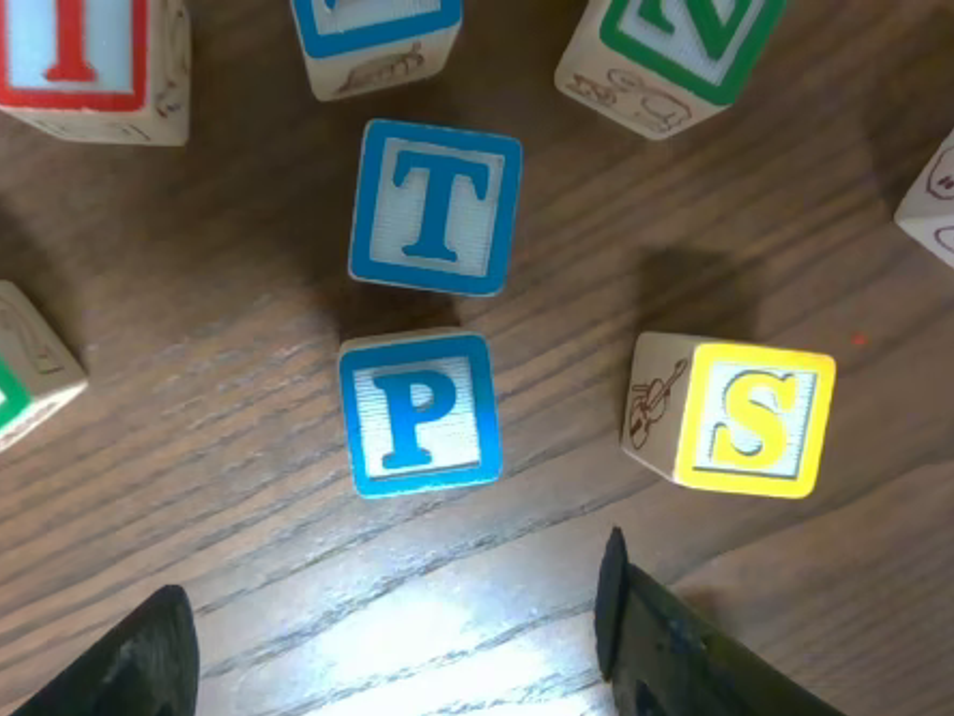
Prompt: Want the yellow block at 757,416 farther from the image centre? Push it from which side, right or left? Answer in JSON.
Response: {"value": "left"}

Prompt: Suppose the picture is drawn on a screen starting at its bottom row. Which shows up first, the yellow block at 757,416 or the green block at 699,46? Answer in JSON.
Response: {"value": "the yellow block"}

